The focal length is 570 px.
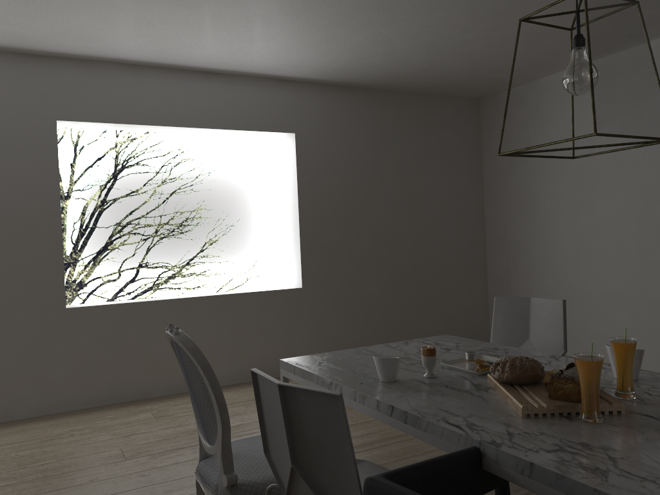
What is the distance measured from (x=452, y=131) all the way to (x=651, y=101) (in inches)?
161

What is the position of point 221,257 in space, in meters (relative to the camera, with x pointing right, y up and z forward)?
(-0.91, -0.08, 4.77)

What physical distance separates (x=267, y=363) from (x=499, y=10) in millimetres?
2982

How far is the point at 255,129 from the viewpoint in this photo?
4489mm

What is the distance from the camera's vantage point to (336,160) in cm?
483

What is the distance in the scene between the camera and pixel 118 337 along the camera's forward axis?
3.99 m

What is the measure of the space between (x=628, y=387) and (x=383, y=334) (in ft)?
11.5

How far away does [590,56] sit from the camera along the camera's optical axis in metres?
1.33

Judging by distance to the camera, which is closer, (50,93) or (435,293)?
(50,93)

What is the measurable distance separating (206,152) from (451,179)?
2.28 meters

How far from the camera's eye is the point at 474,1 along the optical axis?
3.24 metres

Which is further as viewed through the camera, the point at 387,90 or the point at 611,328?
the point at 387,90

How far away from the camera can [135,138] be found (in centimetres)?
445

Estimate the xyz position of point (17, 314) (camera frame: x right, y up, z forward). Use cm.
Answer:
(-202, -44, 370)

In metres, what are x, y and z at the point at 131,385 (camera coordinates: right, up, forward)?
(-1.40, -0.97, 4.02)

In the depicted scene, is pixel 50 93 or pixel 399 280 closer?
pixel 50 93

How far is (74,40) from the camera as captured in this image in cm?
356

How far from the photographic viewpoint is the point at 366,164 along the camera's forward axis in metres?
4.97

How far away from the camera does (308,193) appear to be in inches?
185

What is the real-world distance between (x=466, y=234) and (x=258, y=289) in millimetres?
2077

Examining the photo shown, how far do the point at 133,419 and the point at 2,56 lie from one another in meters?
2.47

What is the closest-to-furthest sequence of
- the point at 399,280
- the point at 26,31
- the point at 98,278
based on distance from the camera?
1. the point at 26,31
2. the point at 98,278
3. the point at 399,280

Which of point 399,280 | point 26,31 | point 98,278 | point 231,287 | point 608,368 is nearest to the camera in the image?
point 608,368
